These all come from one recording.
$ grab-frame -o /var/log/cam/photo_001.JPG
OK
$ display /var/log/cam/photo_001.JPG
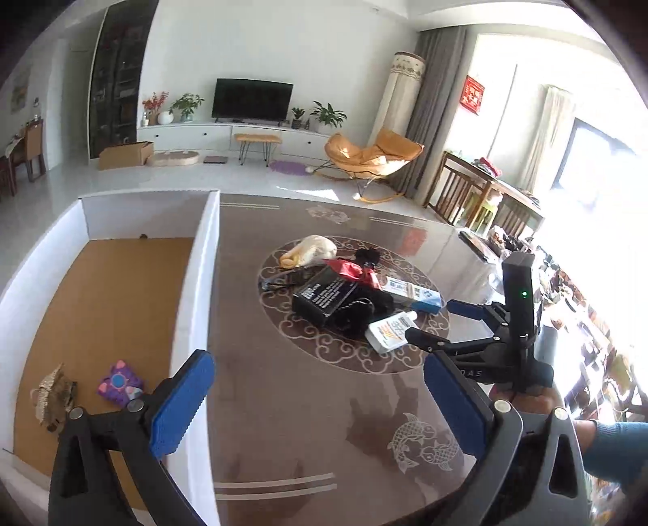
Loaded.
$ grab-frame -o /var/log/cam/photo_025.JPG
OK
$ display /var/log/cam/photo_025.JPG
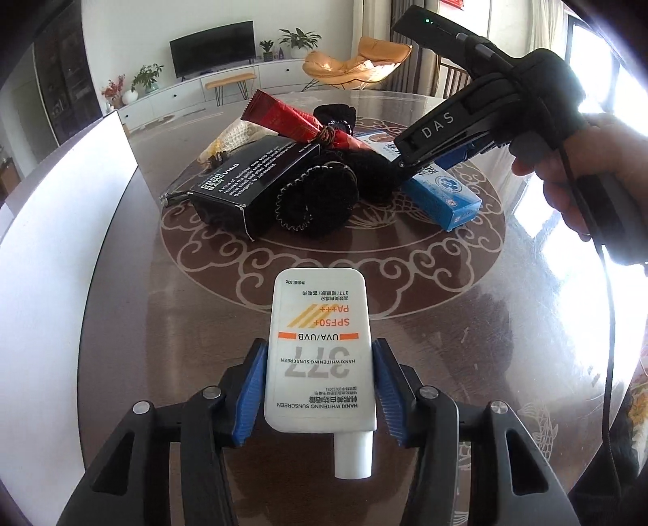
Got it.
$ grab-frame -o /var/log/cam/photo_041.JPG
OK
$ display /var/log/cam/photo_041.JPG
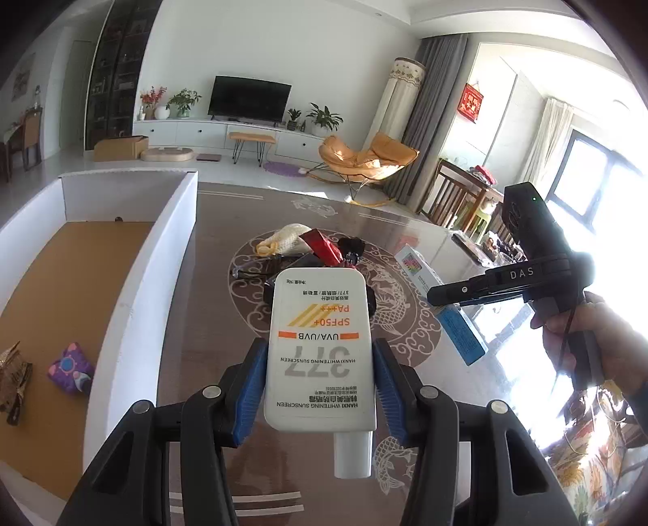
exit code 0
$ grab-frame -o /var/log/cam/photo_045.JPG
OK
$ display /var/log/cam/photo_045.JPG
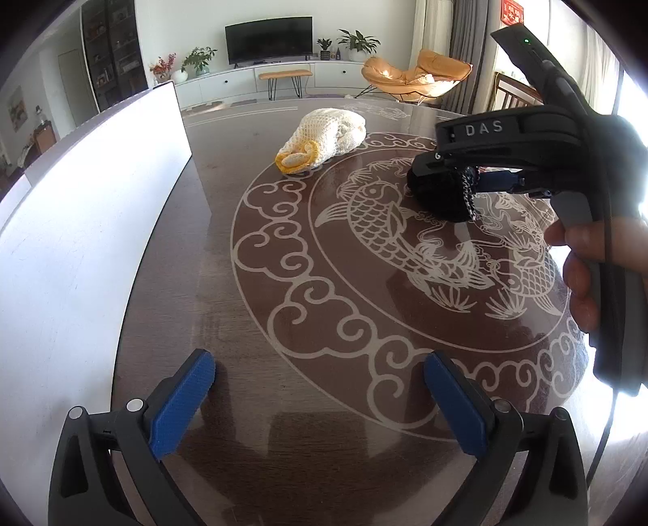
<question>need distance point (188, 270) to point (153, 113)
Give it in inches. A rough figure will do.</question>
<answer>6 inches</answer>
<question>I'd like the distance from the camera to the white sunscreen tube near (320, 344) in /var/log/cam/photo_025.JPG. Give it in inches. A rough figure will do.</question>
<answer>4 inches</answer>
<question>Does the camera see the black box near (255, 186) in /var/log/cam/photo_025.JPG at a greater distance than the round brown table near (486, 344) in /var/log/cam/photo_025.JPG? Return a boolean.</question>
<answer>true</answer>
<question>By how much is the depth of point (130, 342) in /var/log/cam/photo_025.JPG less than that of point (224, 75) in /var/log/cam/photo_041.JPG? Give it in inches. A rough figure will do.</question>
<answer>70 inches</answer>
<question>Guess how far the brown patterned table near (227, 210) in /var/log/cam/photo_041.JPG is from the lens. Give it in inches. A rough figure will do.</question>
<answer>19 inches</answer>
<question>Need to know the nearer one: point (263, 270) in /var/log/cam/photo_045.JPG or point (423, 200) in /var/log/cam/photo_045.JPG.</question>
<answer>point (263, 270) in /var/log/cam/photo_045.JPG</answer>
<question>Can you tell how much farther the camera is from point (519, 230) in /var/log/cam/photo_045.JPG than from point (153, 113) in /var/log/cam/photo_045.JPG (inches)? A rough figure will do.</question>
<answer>1 inch</answer>
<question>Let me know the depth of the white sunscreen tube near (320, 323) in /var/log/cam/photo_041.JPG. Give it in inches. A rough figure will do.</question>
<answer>5 inches</answer>
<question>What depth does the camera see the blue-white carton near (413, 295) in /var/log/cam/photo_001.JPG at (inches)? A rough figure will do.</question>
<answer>16 inches</answer>
